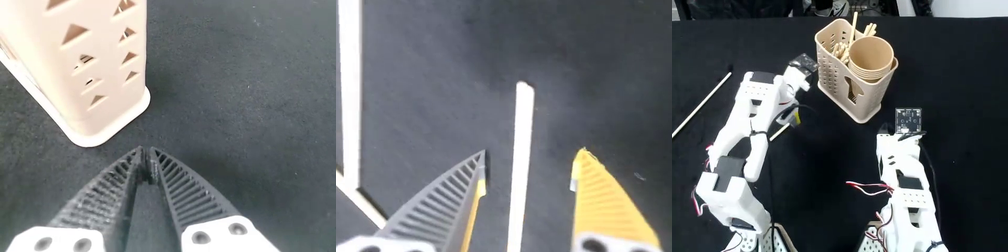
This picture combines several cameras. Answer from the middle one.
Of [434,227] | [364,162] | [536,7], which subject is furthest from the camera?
[364,162]

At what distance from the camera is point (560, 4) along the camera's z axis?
13.5 cm

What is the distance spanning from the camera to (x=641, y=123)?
15.3 centimetres

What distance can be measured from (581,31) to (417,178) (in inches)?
5.18

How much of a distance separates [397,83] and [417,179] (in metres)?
0.063

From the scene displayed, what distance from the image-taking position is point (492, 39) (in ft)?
0.476

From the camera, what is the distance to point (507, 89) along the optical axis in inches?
6.02

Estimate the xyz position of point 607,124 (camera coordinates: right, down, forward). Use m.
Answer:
(0.058, -0.001, 0.155)

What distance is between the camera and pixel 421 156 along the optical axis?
0.172 meters

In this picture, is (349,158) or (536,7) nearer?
(536,7)

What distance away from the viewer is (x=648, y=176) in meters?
0.163

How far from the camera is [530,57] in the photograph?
0.480 feet

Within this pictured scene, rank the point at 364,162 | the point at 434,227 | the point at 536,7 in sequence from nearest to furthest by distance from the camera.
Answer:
the point at 434,227
the point at 536,7
the point at 364,162

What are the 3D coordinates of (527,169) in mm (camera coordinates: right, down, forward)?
(15, 26, 168)

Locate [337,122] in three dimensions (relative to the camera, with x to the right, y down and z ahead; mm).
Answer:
(-103, -2, 170)

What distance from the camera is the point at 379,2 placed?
144mm

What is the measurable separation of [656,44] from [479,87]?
9.4 centimetres

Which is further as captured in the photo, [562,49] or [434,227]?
[562,49]

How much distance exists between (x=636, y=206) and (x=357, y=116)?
18.0 centimetres

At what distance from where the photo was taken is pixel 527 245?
18.7 centimetres

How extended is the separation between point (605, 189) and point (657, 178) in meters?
0.082

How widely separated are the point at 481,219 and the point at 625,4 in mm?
151
